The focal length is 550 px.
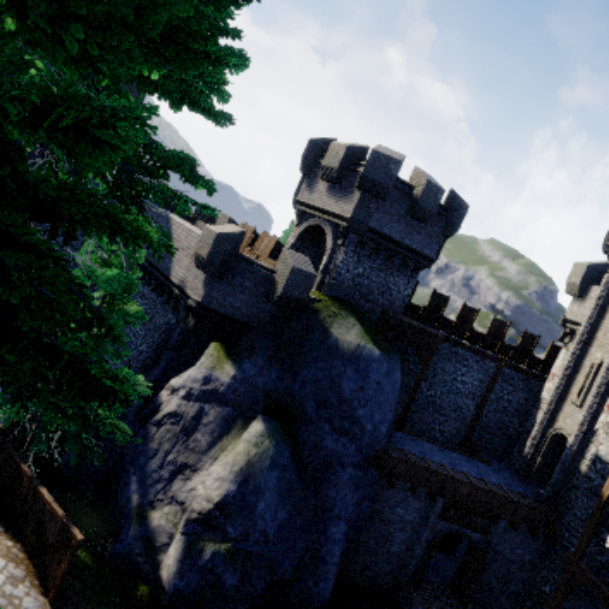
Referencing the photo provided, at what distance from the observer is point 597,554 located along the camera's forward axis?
72.2ft

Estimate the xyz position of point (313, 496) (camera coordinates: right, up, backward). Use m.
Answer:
(0.48, -7.30, -21.26)

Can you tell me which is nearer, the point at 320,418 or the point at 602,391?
the point at 320,418

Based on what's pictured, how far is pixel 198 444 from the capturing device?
21.0 meters

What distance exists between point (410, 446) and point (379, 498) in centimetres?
296

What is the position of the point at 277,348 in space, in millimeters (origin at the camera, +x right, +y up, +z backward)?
(-954, -1761, -22693)

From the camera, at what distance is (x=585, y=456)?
23.7 m

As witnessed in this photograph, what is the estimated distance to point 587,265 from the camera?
1080 inches

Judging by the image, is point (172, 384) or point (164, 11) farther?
point (172, 384)

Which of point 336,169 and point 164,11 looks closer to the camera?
point 164,11

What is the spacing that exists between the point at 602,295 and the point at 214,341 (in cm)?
1900

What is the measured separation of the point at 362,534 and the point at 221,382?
28.8 feet

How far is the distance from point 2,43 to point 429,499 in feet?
73.1

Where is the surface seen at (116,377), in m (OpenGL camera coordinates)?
(-1.29, -0.51, -4.05)

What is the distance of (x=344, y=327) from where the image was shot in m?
23.6

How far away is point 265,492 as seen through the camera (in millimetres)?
19752

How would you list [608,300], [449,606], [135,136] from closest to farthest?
[135,136]
[449,606]
[608,300]

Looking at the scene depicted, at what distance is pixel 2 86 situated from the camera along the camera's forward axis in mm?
3062

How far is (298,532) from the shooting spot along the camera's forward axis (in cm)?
2036

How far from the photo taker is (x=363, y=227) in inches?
944

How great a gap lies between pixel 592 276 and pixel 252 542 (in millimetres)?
21164

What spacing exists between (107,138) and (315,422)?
19040 mm

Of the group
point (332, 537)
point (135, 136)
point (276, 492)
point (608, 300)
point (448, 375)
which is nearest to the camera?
point (135, 136)
